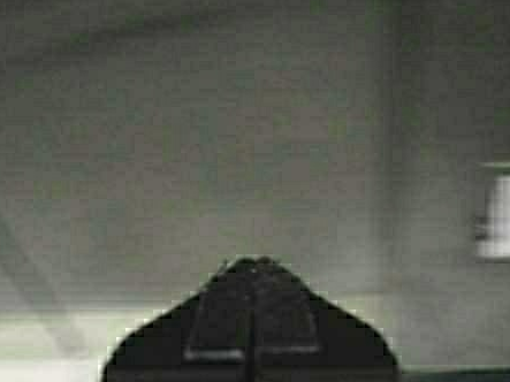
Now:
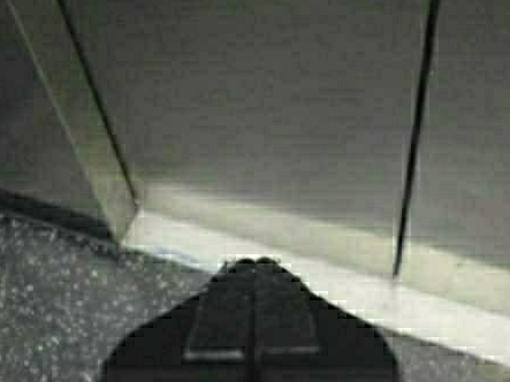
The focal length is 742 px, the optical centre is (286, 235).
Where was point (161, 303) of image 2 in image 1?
out of view
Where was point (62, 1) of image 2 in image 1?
out of view
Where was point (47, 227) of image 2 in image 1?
out of view
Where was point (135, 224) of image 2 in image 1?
out of view
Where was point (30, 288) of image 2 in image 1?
out of view
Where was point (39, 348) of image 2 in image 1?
out of view
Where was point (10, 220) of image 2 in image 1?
out of view
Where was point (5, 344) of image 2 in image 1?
out of view
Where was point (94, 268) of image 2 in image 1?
out of view
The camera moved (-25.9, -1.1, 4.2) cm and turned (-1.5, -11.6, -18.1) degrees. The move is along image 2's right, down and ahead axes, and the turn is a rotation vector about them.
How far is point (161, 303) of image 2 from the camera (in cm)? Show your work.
Match in image 1: out of view, so can't triangulate
Depth ≈ 98.3 cm
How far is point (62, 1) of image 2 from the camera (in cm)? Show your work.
Match in image 1: out of view, so can't triangulate
Depth ≈ 74.7 cm
